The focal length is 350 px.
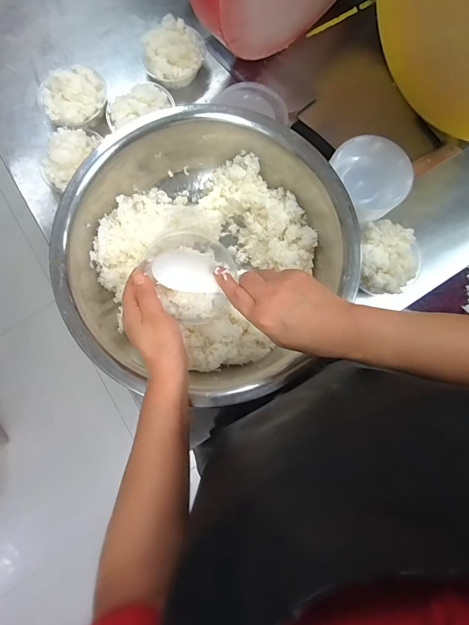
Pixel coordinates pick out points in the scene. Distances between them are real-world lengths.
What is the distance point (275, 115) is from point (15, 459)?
138.7 cm

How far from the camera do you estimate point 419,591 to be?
0.634 ft

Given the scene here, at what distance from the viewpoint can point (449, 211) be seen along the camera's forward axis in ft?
2.001

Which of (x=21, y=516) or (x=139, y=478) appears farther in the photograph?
(x=21, y=516)

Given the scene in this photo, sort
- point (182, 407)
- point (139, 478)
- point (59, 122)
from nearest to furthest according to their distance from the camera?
point (139, 478), point (182, 407), point (59, 122)

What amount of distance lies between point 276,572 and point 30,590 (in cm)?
150.5

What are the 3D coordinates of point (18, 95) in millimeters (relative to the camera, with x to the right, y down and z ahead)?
(-387, -393, 550)

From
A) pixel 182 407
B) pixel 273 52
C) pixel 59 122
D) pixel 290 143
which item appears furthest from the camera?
pixel 273 52

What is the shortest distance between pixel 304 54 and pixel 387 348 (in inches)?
23.41

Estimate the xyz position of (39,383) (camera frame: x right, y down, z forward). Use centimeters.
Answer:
(-75.7, 26.5, 133.3)

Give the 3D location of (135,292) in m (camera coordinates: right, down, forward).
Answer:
(-0.108, -0.025, 0.369)

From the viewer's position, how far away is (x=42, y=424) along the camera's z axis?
1335 mm

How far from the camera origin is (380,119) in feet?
2.238

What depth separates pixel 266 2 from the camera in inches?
17.70

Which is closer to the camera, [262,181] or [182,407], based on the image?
[182,407]

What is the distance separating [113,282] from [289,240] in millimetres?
270

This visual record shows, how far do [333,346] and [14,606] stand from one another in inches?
60.75

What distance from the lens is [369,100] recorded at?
677mm

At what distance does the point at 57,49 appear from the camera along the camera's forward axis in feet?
1.839

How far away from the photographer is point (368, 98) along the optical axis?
676 mm

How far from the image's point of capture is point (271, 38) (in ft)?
1.716

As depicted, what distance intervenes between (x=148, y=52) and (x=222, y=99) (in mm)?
150

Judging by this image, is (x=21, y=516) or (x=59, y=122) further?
(x=21, y=516)
